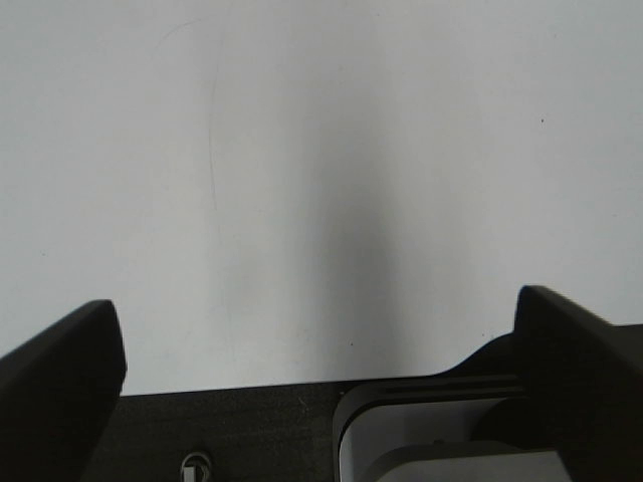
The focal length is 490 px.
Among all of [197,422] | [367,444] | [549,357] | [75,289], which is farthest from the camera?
[197,422]

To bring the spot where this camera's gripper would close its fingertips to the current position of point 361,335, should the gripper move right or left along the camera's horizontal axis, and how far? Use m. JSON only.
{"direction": "right", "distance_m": 0.026}

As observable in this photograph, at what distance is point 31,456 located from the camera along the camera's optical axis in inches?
3.36

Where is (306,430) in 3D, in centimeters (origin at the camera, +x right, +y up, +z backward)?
(-2.2, -37.2, -87.9)

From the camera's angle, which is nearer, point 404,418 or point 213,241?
point 213,241

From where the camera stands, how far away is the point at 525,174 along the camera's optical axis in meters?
0.323

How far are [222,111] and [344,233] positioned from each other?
10.9cm

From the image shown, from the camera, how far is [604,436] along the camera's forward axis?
0.293 ft

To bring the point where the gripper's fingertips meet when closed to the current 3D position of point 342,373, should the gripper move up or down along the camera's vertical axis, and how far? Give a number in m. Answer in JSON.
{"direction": "down", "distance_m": 0.063}

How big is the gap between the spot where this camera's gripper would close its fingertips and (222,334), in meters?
0.198

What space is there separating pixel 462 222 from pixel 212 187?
16.1 cm

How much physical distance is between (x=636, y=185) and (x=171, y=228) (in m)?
0.300

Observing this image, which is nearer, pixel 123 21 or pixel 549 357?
pixel 549 357

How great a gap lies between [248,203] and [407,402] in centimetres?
41.9

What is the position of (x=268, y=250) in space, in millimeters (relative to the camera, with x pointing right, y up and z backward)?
(-32, -20, -311)

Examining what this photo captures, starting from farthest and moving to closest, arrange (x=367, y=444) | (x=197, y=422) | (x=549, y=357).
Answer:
(x=197, y=422) → (x=367, y=444) → (x=549, y=357)

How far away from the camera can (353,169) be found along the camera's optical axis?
31.8 centimetres

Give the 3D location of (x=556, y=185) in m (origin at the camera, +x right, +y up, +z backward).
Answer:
(0.153, 0.022, -0.323)

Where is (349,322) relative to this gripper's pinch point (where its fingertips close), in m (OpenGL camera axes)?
(0.018, -0.033, -0.189)

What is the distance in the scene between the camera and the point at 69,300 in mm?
303

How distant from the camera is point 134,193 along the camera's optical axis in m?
0.310

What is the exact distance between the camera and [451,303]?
31.4cm

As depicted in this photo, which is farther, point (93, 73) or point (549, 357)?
point (93, 73)

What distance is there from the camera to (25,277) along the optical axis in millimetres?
303

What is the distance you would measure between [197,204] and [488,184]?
187 mm

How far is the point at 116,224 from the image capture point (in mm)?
308

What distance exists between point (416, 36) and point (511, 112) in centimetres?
8.0
